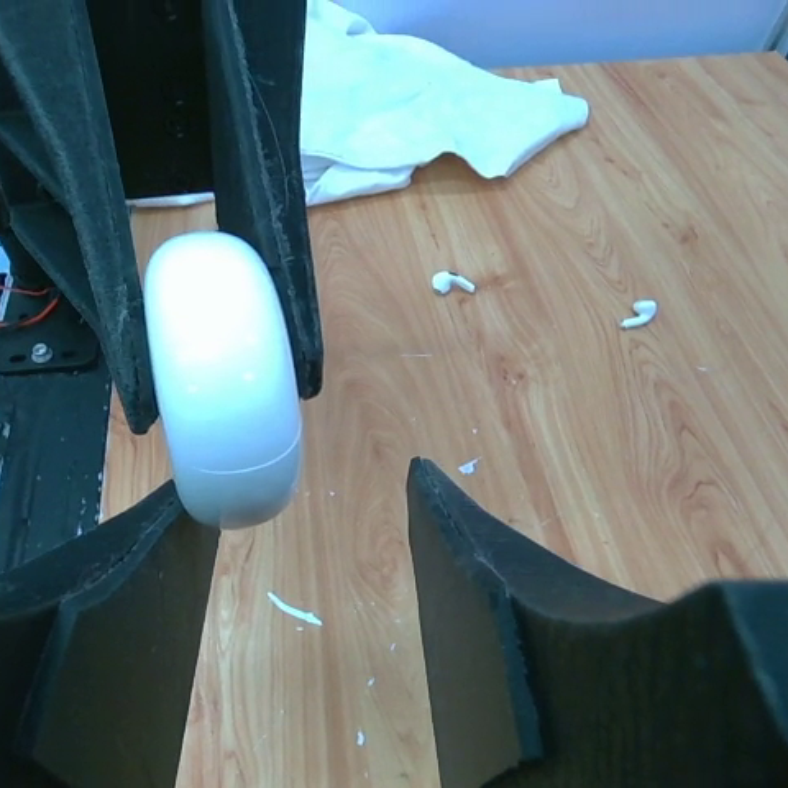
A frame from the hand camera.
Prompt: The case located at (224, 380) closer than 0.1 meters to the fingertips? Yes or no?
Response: yes

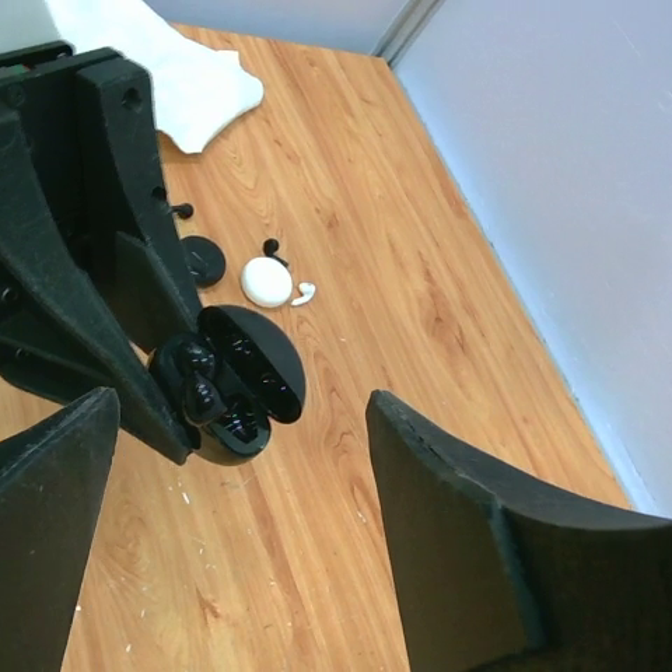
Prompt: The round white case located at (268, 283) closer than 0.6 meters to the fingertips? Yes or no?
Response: yes

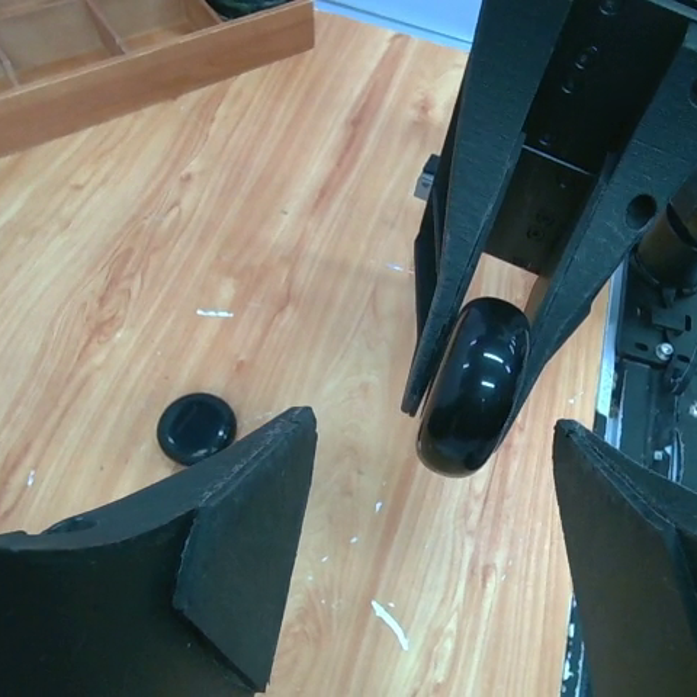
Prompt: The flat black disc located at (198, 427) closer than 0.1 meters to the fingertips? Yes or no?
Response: no

